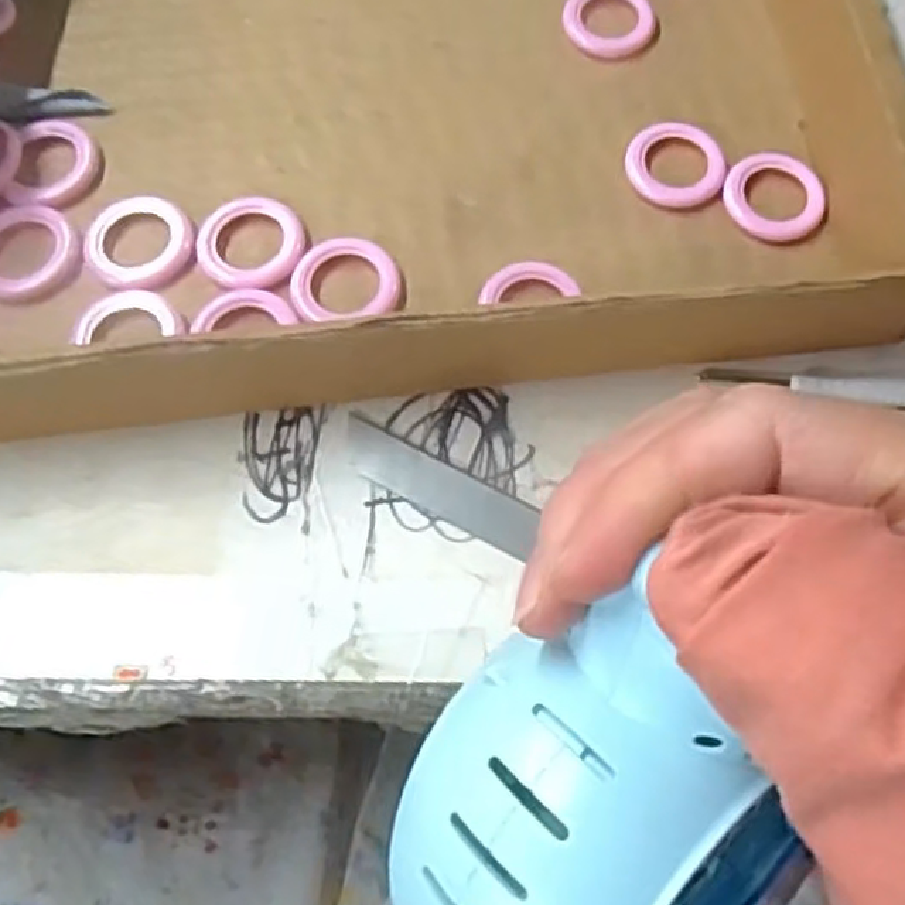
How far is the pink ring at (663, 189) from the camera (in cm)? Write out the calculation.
Edges: (624, 166), (727, 166)
True span ≈ 3.9 cm
Span in the image = 727 − 624 = 103 px
Focal length ≈ 980 px
Depth = focal length × true span ÷ span in the image = 980 × 3.9 ÷ 103 = 37.1 cm
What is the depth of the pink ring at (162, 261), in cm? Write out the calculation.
Edges: (84, 242), (194, 242)
True span ≈ 3.9 cm
Span in the image = 194 − 84 = 110 px
Depth = focal length × true span ÷ span in the image = 980 × 3.9 ÷ 110 = 34.7 cm
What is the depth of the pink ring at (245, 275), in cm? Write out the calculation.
Edges: (196, 243), (306, 243)
True span ≈ 3.9 cm
Span in the image = 306 − 196 = 110 px
Depth = focal length × true span ÷ span in the image = 980 × 3.9 ÷ 110 = 34.7 cm
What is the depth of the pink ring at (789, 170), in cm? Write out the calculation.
Edges: (721, 198), (827, 198)
True span ≈ 3.9 cm
Span in the image = 827 − 721 = 106 px
Depth = focal length × true span ÷ span in the image = 980 × 3.9 ÷ 106 = 36.1 cm
